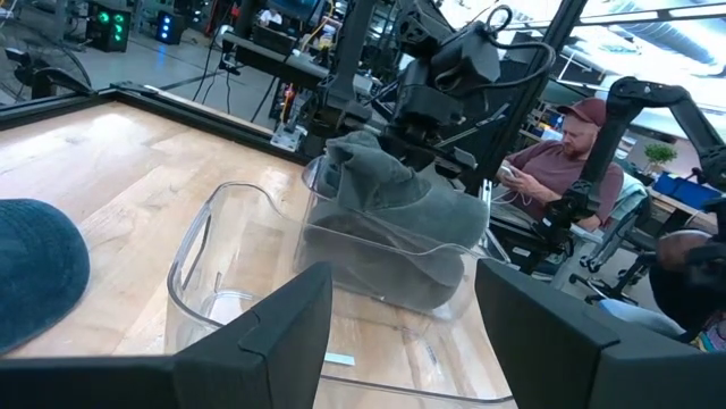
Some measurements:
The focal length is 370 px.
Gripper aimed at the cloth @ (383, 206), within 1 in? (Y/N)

N

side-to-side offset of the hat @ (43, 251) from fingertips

left by 10 in

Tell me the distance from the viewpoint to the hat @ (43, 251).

around 10 in

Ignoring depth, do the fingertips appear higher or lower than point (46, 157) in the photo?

lower

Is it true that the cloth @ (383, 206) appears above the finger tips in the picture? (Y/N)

Y

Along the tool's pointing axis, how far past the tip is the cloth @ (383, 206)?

around 10 in

